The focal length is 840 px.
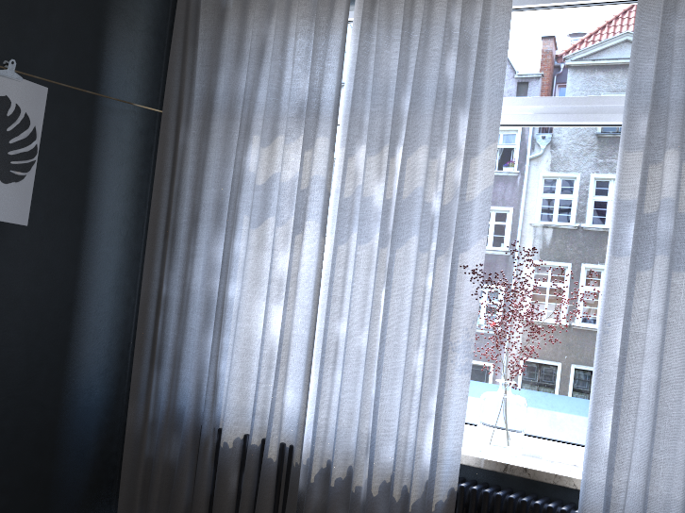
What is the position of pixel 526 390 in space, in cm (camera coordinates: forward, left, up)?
(334, -73, -54)

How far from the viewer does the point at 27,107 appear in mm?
3300

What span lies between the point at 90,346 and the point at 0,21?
147cm

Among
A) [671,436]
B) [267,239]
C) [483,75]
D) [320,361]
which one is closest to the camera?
[671,436]

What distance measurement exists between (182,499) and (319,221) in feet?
4.47

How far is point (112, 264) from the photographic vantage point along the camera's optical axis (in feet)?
12.9

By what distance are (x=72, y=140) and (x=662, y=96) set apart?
94.4 inches

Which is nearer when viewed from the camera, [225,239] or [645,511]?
[645,511]

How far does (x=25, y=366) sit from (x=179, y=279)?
75 centimetres

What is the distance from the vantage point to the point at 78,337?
3.77m

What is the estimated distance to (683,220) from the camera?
271 cm

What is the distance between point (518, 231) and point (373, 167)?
2.15 feet

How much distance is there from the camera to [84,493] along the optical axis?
387 centimetres

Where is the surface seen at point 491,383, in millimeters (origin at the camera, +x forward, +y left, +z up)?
(3411, -604, -517)

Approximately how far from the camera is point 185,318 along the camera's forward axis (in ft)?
12.3

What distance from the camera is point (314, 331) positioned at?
335cm

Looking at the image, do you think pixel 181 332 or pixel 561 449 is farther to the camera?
pixel 181 332

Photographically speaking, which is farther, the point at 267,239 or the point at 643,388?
the point at 267,239

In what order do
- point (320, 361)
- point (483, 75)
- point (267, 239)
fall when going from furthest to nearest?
point (267, 239) > point (320, 361) > point (483, 75)

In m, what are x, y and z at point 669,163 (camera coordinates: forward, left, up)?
(2.79, -1.07, 0.30)

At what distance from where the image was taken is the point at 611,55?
3.30 m

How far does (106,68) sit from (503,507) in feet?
8.33

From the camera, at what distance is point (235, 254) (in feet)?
12.0
